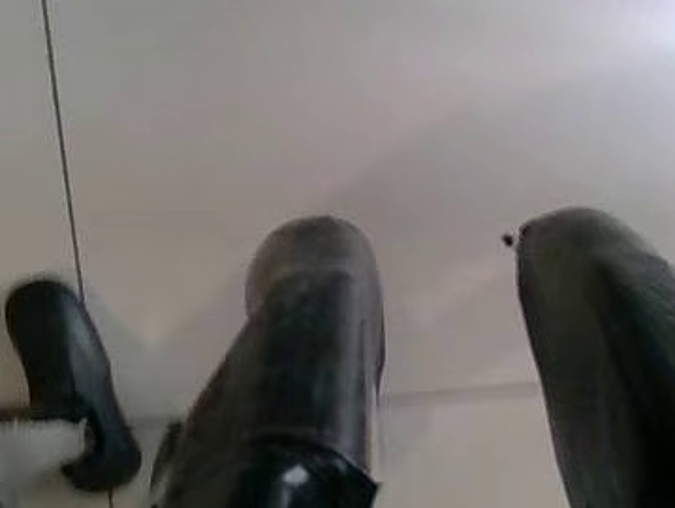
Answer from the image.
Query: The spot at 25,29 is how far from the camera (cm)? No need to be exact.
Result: It's about 61 centimetres away.
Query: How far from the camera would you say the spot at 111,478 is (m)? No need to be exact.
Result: It's 0.58 metres away.
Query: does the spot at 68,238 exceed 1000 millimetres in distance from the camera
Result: no
